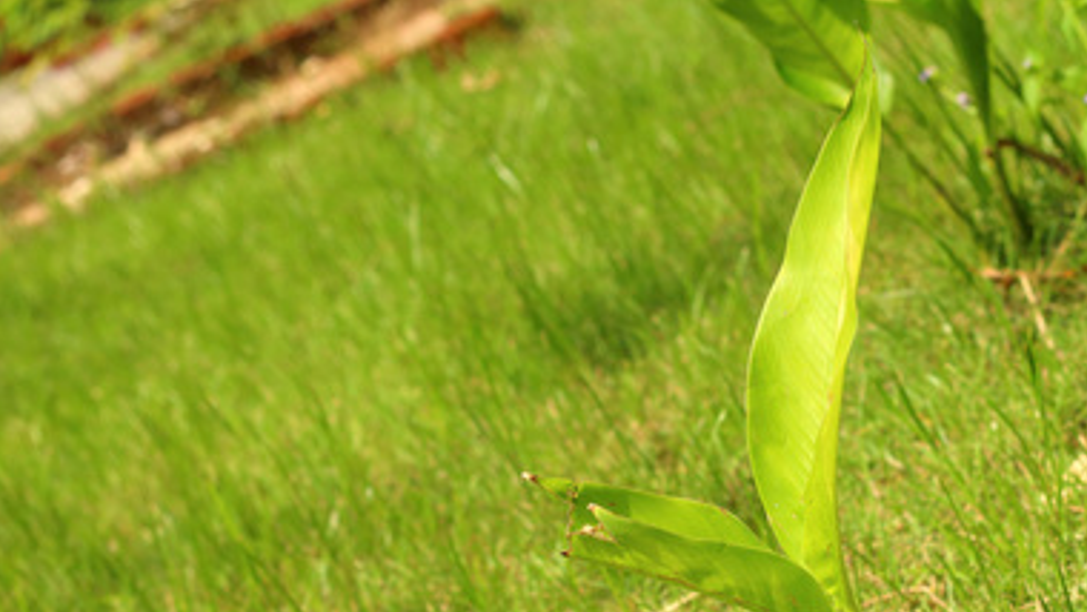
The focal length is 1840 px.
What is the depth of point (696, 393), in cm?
105.7
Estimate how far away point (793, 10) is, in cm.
86.9
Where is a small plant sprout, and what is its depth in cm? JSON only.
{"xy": [788, 461], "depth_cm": 67.5}
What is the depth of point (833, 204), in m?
0.661
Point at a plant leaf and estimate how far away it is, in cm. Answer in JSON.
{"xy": [816, 344], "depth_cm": 67.1}
